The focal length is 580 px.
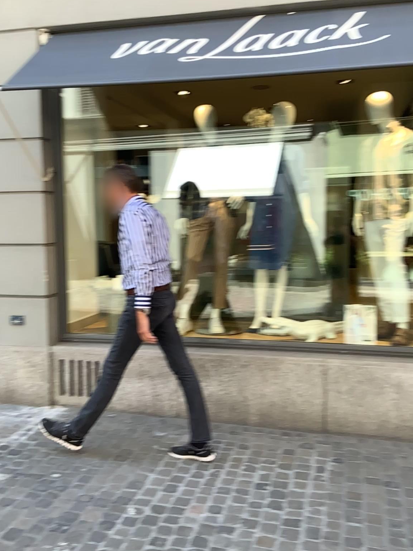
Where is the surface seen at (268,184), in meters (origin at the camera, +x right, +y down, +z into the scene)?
(0.50, -0.74, 4.67)

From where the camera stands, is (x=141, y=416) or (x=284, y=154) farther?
(x=284, y=154)

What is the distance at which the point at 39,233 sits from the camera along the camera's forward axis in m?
4.49

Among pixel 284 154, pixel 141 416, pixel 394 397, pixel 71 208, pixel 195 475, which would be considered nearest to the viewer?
pixel 195 475

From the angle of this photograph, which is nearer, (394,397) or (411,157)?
(394,397)

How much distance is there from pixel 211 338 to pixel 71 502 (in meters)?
1.69

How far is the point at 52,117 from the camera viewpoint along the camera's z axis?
4524mm

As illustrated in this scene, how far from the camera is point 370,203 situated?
444cm

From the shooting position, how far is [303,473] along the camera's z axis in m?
3.43

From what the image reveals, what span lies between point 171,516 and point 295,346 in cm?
165

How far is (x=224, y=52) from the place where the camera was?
11.8 ft

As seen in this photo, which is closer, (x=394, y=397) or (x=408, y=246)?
(x=394, y=397)

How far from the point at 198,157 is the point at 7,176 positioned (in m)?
1.56

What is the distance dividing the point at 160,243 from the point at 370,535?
1.89 m

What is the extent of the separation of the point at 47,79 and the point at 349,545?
131 inches

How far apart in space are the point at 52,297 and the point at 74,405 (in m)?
0.85

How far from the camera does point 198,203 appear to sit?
4782 millimetres

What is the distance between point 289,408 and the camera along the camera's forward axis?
412 cm

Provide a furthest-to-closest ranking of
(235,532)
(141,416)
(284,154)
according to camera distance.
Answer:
1. (284,154)
2. (141,416)
3. (235,532)

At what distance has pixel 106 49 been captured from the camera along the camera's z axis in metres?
3.99

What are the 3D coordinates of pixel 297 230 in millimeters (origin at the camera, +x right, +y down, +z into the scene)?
(749, -370, 4715)

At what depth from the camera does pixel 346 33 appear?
358 cm

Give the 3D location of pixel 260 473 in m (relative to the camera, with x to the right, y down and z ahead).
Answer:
(0.32, 1.16, 3.42)
